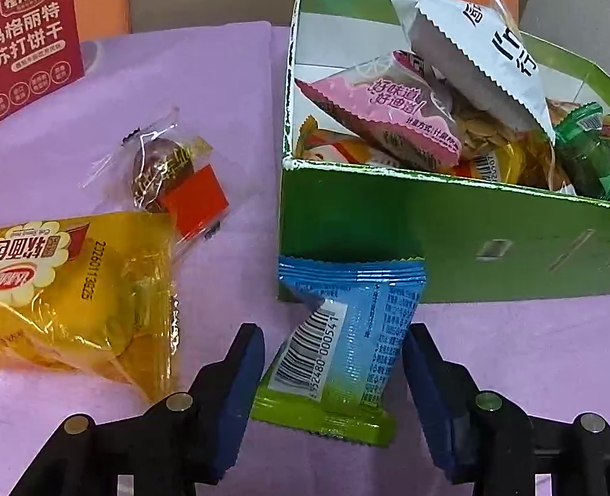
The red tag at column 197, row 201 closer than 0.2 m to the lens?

yes

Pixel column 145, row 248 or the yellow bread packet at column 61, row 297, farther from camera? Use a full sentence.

Of the two, pixel column 145, row 248 and the yellow bread packet at column 61, row 297, the farther is pixel column 145, row 248.

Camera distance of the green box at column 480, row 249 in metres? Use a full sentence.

The camera is separated from the green box at column 480, row 249 by 0.11 m.

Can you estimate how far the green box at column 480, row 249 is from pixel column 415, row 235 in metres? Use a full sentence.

Measured in 3D, the distance from pixel column 415, row 235 to the green box at column 480, row 249 is 0.03 m.

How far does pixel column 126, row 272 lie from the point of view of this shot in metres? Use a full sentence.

Pixel column 126, row 272 lies at roughly 0.10 m from the camera.

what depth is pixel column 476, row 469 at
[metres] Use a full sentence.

The distance between the lens and pixel column 476, row 469 is 0.06 m.

